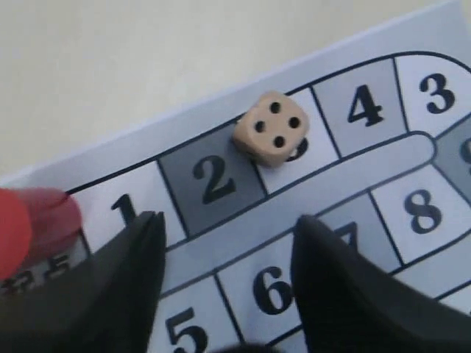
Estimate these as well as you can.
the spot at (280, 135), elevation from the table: 3 cm
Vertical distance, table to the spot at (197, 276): 0 cm
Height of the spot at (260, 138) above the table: 3 cm
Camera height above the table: 19 cm
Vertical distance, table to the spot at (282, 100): 3 cm
